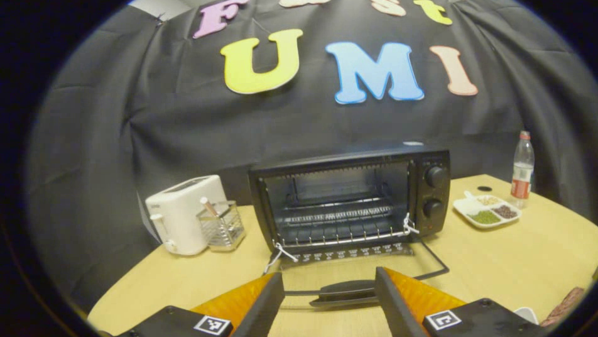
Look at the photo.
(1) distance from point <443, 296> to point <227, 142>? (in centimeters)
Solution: 78.5
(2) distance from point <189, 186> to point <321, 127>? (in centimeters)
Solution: 49.3
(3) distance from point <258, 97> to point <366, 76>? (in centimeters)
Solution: 41.9
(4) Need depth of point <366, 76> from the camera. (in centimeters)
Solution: 67.0
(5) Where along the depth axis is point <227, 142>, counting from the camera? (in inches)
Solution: 29.1
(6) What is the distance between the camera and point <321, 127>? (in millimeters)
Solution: 713
